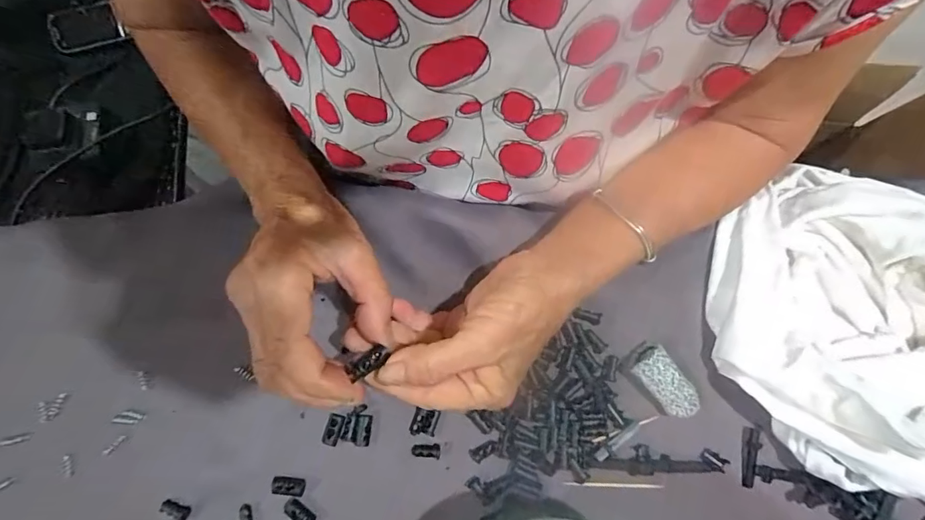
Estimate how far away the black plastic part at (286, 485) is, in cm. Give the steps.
Endpoints: (271, 484), (305, 487)
Actual span ≈ 2.1 cm
Span in the image = sqrt((305 - 271)^2 + (487 - 484)^2) = 34 px
Focal length ≈ 450 px
Distance from the camera = focal length * actual span / span in the image = 450 * 2.1 / 34 = 27.8 cm
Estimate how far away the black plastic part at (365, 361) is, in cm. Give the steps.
Endpoints: (347, 375), (389, 349)
Actual span ≈ 2.6 cm
Span in the image = sqrt((389 - 347)^2 + (375 - 349)^2) = 49 px
Distance from the camera = focal length * actual span / span in the image = 450 * 2.6 / 49 = 23.9 cm
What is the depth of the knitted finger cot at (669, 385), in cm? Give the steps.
Endpoints: (640, 347), (695, 414)
Actual span ≈ 5.5 cm
Span in the image = sqrt((695 - 640)^2 + (414 - 347)^2) = 87 px
Distance from the camera = focal length * actual span / span in the image = 450 * 5.5 / 87 = 28.4 cm
